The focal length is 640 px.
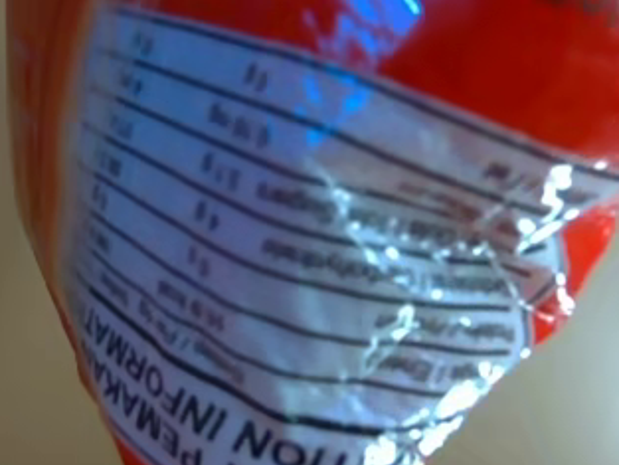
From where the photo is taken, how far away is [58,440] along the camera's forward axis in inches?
11.37

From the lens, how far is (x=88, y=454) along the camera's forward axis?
302 mm

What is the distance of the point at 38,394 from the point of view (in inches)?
10.27

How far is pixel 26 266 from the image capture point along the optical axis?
208 millimetres

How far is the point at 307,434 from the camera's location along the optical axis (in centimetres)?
5.7

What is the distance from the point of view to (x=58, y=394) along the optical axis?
0.263 metres
